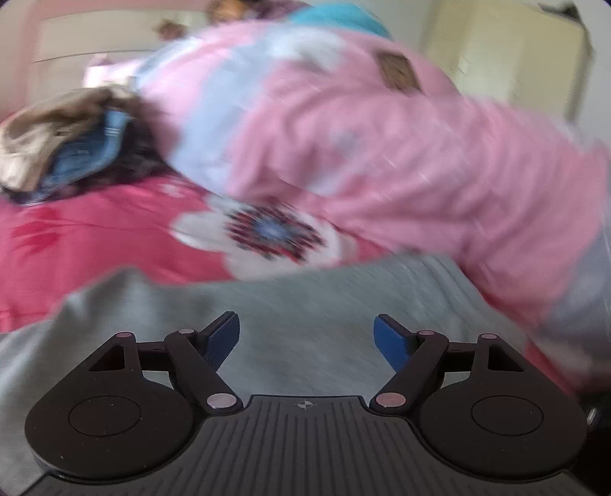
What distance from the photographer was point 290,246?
1.141 ft

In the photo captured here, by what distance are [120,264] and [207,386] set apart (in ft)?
0.795

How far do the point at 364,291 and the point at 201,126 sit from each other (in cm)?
33.2

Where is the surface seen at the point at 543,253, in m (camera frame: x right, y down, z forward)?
(0.297, 0.002, 0.273)

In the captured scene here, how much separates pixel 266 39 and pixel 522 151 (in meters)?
0.419

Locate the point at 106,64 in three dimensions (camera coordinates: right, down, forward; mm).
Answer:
(-571, -533, 536)

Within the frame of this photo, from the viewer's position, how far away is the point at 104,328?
0.152 m

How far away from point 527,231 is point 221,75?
49.3 centimetres

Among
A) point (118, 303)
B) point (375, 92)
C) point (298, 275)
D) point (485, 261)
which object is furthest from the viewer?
point (485, 261)

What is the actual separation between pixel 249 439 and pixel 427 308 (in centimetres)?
22.5

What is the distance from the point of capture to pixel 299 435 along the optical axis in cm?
5.2

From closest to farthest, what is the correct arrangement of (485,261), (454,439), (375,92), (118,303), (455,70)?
(454,439) < (118,303) < (375,92) < (485,261) < (455,70)

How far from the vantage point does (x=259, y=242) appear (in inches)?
13.34

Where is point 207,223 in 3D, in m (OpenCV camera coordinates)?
(-0.125, -0.036, 0.346)

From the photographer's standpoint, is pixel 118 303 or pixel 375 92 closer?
pixel 118 303

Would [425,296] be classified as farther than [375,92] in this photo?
No

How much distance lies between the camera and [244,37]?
40.7cm

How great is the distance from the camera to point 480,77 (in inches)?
44.24

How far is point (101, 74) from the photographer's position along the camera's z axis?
0.510m

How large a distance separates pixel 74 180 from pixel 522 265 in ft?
2.052

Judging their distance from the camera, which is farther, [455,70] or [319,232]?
[455,70]

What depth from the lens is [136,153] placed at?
0.381 metres

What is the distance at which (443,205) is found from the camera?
0.308 m
